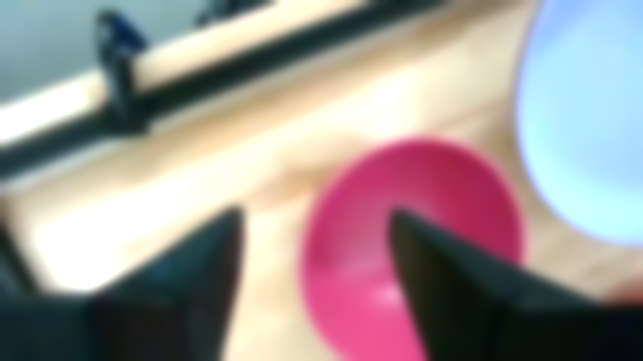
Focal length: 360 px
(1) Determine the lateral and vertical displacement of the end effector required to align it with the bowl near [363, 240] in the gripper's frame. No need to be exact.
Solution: right 5 cm and down 10 cm
